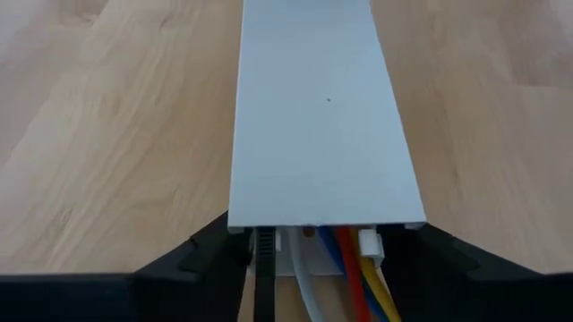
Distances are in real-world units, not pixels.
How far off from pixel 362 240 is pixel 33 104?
0.186 metres

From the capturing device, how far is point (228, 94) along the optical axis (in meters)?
0.161

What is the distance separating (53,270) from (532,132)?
0.763 feet

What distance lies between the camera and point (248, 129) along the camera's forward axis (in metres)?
0.089

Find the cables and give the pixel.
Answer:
(358, 277)

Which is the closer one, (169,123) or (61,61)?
(169,123)

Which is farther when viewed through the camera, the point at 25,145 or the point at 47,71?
the point at 47,71

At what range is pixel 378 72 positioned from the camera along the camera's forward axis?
10.1 cm

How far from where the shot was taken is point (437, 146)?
14.5cm

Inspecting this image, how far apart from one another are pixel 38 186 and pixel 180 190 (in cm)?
6.7

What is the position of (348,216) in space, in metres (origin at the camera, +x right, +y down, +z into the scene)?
(0.016, 0.014, 0.075)

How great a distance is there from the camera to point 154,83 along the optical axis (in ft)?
0.539

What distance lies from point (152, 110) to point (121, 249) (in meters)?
0.074

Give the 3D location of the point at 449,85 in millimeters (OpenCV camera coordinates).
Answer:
(92, -45, 164)

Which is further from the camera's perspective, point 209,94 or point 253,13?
point 209,94

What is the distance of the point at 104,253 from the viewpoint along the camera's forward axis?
12.0 cm

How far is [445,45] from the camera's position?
7.06 inches

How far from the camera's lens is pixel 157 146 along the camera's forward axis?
0.145 meters
